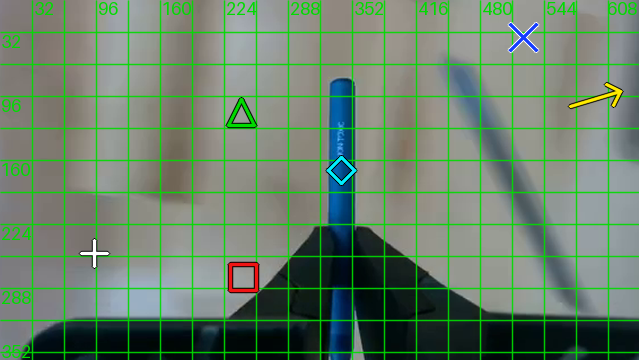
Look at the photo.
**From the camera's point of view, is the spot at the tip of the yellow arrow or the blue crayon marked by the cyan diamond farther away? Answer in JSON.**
{"answer": "spot at the tip of the yellow arrow"}

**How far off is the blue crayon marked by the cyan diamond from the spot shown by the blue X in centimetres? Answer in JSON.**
{"answer_cm": 15.8}

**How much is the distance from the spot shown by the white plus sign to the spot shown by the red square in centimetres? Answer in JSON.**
{"answer_cm": 6.0}

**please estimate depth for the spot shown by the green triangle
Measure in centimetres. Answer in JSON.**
{"answer_cm": 15.7}

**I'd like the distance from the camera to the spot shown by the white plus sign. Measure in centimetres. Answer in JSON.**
{"answer_cm": 14.3}

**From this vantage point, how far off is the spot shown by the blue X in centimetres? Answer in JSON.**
{"answer_cm": 19.5}

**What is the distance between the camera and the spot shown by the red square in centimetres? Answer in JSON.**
{"answer_cm": 15.9}

